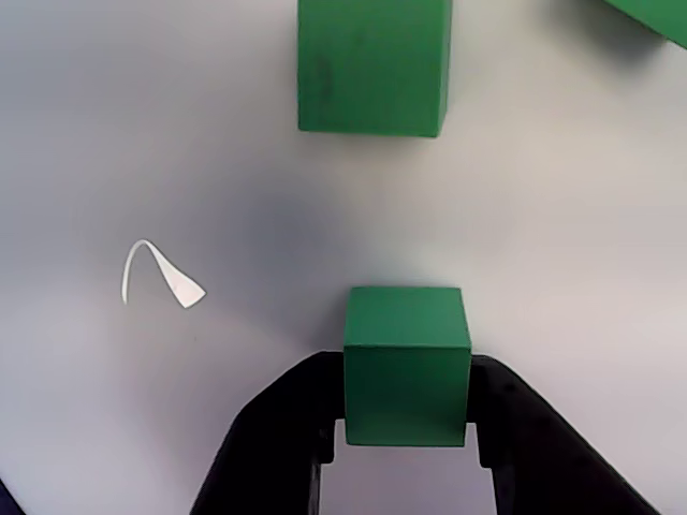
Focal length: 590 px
How far does the point at (605,432) lie from the point of view of this shot?
Options: 0.087 meters | 0.125 meters | 0.178 meters
0.125 meters
Which would the camera see as farther away: the point at (612,25) or the point at (362,283)?
Options: the point at (362,283) | the point at (612,25)
the point at (362,283)
If I'm looking through this camera, how far away is the point at (300,349)?
Options: 0.124 meters | 0.260 meters
0.124 meters
what depth is the point at (487,352) at
Options: 0.255 meters | 0.544 meters | 0.119 meters | 1.161 meters
0.119 meters
how far away is the point at (362,283) from the point at (300,349)
0.022 meters
what is distance of the point at (586,425) to the camera
Options: 0.124 meters | 0.181 meters | 0.085 meters | 0.265 meters
0.124 meters
